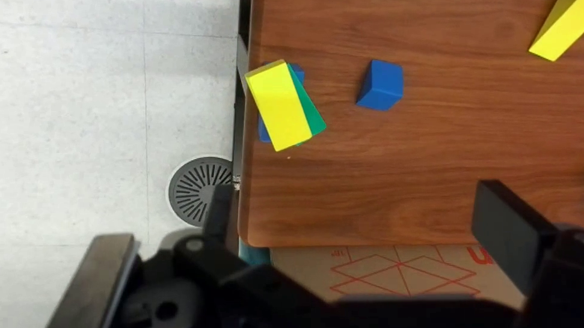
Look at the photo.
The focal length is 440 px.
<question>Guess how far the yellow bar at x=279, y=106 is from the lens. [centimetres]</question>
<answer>30.6 centimetres</answer>
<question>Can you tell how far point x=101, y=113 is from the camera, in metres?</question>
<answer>1.077 metres</answer>
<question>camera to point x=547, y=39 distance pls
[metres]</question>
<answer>0.372 metres</answer>
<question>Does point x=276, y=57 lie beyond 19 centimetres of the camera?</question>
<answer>Yes</answer>
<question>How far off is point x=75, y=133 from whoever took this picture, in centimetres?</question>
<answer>108.7 centimetres</answer>
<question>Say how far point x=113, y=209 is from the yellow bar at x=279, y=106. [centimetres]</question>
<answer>100.9 centimetres</answer>
